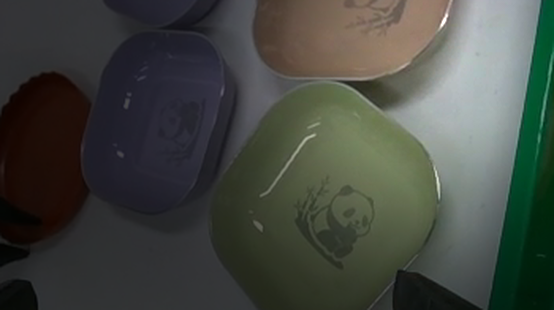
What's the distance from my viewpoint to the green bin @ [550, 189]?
297 mm.

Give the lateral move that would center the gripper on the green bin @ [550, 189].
Right: 156 mm.

